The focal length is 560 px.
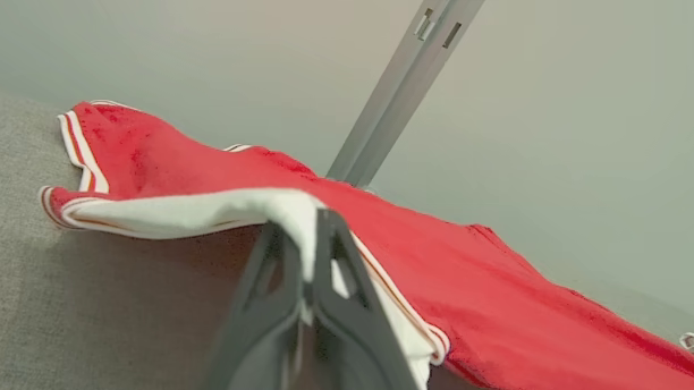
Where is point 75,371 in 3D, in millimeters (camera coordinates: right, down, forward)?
(-109, 71, 209)

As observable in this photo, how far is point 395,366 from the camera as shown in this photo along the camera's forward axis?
7.3cm

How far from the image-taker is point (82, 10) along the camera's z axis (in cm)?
59.4

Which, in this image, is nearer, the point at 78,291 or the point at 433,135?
the point at 78,291

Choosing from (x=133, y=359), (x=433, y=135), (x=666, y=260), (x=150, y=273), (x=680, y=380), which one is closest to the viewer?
(x=133, y=359)

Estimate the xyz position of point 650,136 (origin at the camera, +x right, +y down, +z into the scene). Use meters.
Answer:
(0.456, -0.088, 0.881)

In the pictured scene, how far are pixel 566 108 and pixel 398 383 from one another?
824mm

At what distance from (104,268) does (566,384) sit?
23.8cm

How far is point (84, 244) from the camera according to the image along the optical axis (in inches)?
10.40

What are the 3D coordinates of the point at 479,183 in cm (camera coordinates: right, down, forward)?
(19.8, -1.8, 86.0)

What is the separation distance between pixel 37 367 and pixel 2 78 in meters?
0.539

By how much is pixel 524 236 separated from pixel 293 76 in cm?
47.8

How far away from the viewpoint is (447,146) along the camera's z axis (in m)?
0.816

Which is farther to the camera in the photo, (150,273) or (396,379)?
(150,273)

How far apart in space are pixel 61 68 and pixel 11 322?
19.75 inches

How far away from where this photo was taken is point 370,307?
0.083m

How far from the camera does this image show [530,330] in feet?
1.000

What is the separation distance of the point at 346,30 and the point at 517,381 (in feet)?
1.669

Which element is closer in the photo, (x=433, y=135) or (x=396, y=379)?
(x=396, y=379)

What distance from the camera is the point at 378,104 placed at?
751mm

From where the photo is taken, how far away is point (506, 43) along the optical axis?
749 millimetres

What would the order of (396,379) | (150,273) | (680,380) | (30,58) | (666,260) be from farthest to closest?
1. (666,260)
2. (30,58)
3. (680,380)
4. (150,273)
5. (396,379)

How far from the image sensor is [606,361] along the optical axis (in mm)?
322
